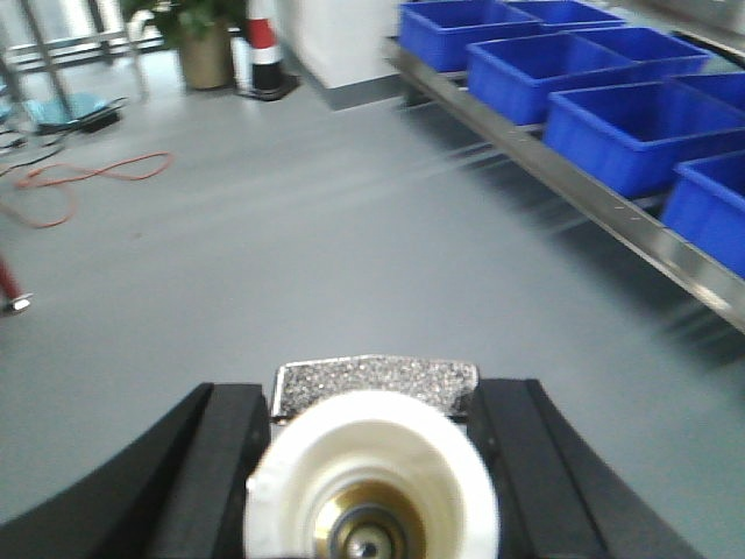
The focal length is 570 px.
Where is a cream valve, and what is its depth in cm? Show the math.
Pixel: (350, 447)
Edge pixels: (252, 474), (489, 474)
Size in pixels = 489 - 252 = 237 px
True size ≈ 4.6 cm
Depth = focal length · true size / size in pixels = 570 · 4.6 / 237 = 11.1 cm
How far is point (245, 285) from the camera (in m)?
1.793
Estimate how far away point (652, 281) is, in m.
1.726
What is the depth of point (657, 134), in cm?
178.6
